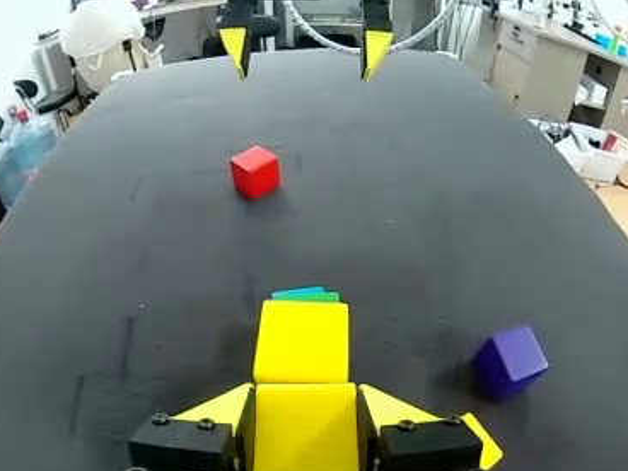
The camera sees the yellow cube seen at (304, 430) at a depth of 9.1 centimeters.
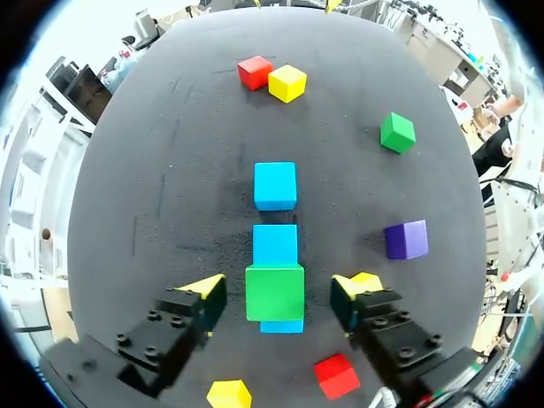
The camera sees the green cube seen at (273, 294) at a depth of 8.9 centimeters.
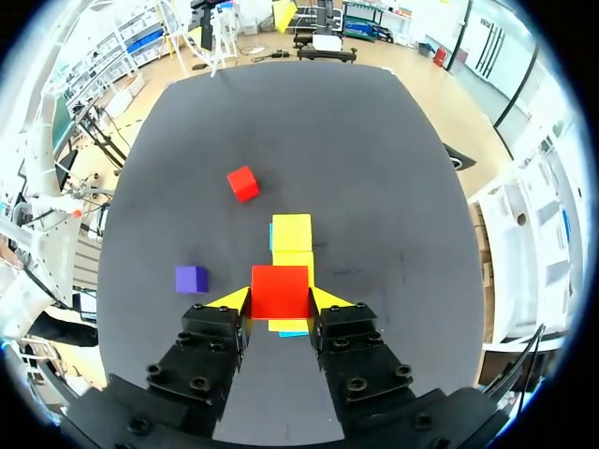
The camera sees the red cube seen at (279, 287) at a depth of 11.0 centimeters.
